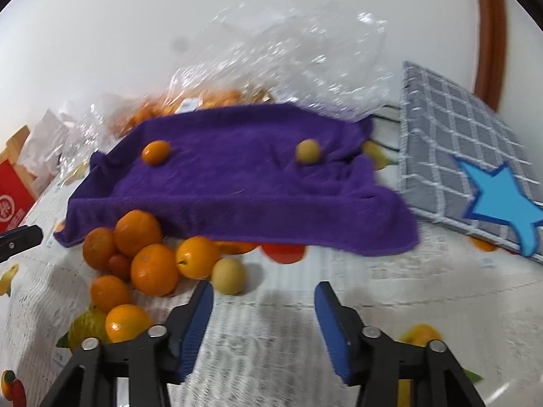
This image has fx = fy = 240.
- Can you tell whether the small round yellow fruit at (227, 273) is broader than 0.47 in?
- Yes
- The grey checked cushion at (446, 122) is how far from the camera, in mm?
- Its depth is about 233 mm.
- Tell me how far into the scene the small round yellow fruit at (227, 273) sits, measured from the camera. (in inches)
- Estimated at 6.1 in.
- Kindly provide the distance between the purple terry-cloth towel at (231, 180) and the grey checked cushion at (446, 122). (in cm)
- Approximately 30.7 cm.
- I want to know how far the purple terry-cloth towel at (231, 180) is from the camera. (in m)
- The camera is 0.244 m from the purple terry-cloth towel at (231, 180).
